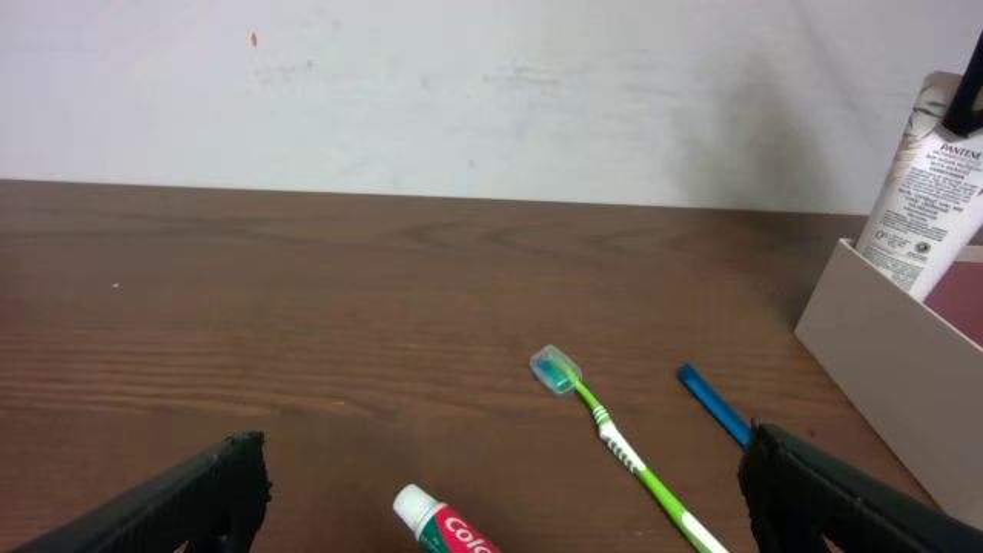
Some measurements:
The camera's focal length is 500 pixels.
### Where is the toothbrush at 558,370 vertically in the frame compared to the red-and-teal toothpaste tube at 432,519, up or down?
up

### Going sideways, which direction moves the gripper toward the red-and-teal toothpaste tube at 432,519: right or left?
left

### The toothbrush at 558,370 is where the red-and-teal toothpaste tube at 432,519 needs to go. Does it have to move closer to the camera or farther from the camera?
farther

### gripper needs to line up with the toothbrush at 558,370. which way should it move sideways, left or right?
right

